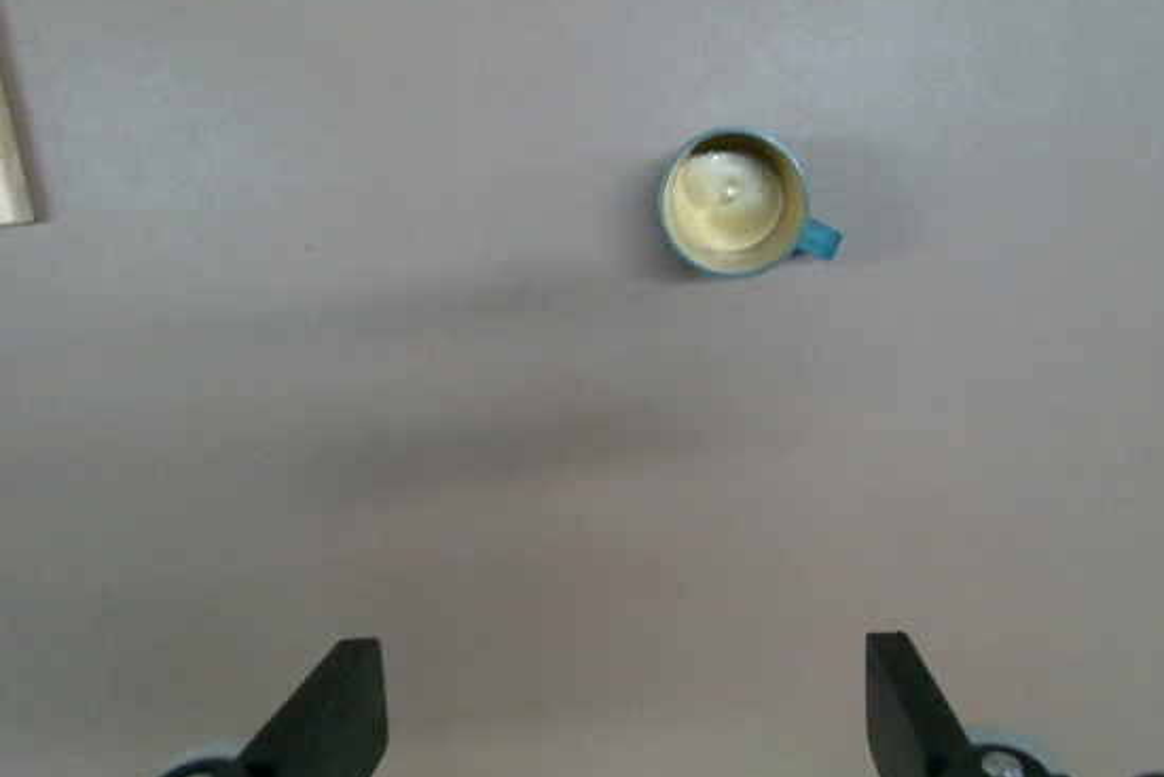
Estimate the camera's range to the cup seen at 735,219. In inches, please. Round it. About 21 inches
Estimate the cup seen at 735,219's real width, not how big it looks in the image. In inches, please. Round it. About 4 inches
